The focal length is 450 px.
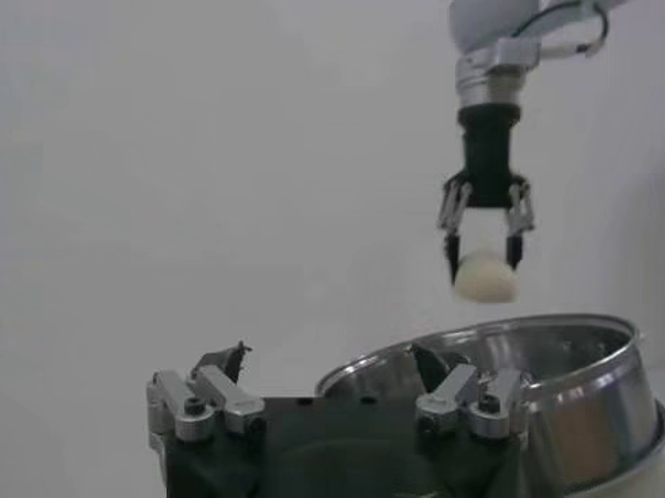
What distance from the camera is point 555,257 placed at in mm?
873

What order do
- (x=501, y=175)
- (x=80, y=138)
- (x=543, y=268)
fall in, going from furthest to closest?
(x=543, y=268) > (x=80, y=138) > (x=501, y=175)

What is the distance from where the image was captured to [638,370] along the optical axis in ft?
1.06

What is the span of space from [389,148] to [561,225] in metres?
0.39

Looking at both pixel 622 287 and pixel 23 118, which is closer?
pixel 23 118

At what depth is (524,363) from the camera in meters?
0.50

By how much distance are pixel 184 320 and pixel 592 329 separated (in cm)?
51.8

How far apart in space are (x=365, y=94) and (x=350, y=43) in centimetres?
8.3

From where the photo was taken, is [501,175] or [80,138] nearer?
[501,175]

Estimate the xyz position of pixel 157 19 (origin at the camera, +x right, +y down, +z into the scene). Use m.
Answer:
(-0.254, -0.332, 0.628)

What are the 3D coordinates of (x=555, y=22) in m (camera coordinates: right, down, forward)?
(0.215, -0.219, 0.442)

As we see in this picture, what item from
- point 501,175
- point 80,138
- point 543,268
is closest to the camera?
point 501,175

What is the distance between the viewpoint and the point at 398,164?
76.8 cm

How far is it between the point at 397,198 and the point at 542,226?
0.31 metres

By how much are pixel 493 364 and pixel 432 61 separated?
526mm

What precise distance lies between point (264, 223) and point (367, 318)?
0.23 m

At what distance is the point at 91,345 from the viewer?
0.61 meters

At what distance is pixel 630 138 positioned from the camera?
957mm

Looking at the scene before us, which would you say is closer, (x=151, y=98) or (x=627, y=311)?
(x=151, y=98)

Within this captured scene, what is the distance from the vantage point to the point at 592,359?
0.45 meters

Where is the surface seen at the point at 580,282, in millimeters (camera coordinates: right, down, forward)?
(478, 64, 888)

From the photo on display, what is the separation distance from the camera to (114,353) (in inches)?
24.57

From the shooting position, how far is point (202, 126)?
0.66 metres
